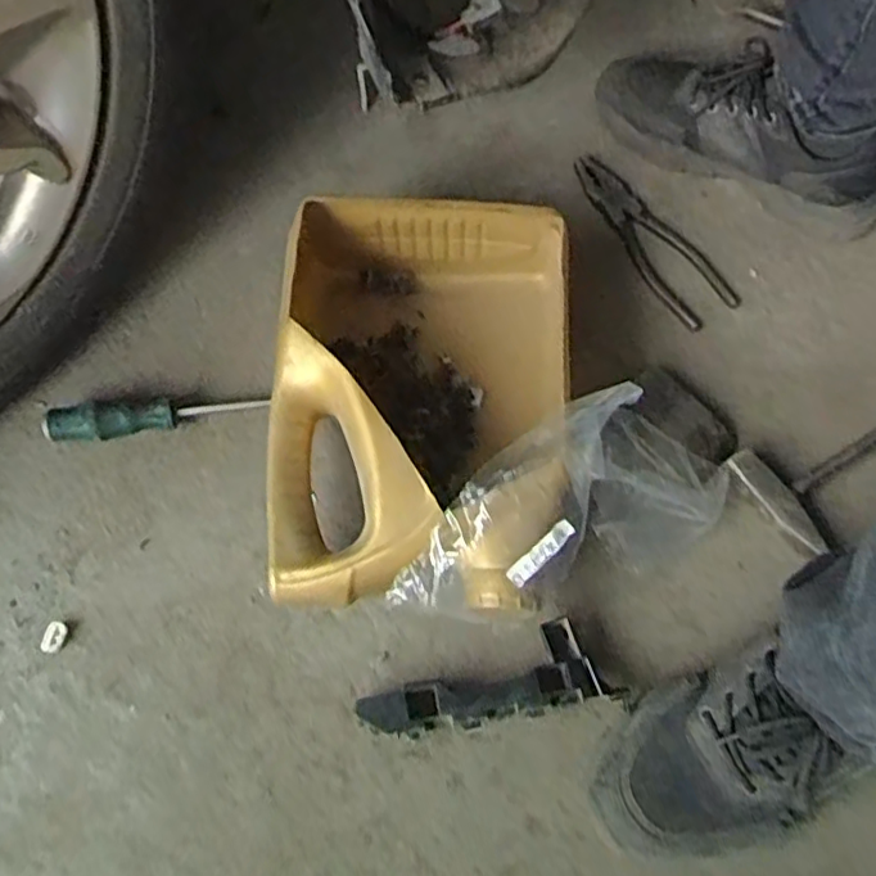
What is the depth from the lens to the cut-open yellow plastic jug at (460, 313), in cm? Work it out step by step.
Edges: (378, 198), (378, 594)
Real size parallel to the image plane: about 28.8 cm
Size in pixels = 594 - 198 = 396 px
Focal length: about 760 px
Depth = focal length * real size / size in pixels = 760 * 28.8 / 396 = 55.3 cm
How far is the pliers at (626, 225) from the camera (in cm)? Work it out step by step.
Edges: (580, 156), (733, 309)
Real size parallel to the image plane: about 18.9 cm
Size in pixels = sqrt((733 - 580)^2 + (309 - 156)^2) = 216 px
Depth = focal length * real size / size in pixels = 760 * 18.9 / 216 = 66.5 cm
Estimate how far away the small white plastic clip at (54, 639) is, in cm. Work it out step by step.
Edges: (61, 621), (48, 654)
Real size parallel to the image plane: about 2.6 cm
Size in pixels = sqrt((61 - 48)^2 + (654 - 621)^2) = 35 px
Depth = focal length * real size / size in pixels = 760 * 2.6 / 35 = 56.5 cm
